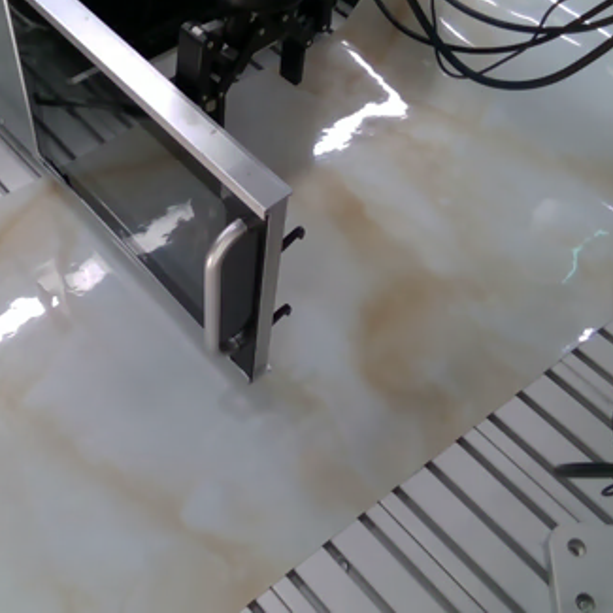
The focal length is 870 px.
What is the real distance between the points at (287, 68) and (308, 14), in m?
0.05
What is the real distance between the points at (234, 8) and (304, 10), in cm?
11.0
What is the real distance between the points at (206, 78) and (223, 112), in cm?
5.0
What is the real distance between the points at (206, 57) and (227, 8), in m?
0.04
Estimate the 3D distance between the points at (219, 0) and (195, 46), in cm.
3.8
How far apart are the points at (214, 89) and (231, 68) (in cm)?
2.1
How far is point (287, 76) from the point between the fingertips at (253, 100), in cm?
4.2
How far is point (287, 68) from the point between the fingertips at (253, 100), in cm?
4.3
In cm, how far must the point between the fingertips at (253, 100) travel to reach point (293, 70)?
4.4
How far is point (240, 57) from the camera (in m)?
0.67
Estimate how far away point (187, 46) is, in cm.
64.7
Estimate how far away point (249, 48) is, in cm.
66.7
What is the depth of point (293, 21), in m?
0.68
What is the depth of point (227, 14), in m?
0.64
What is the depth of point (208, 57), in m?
0.65
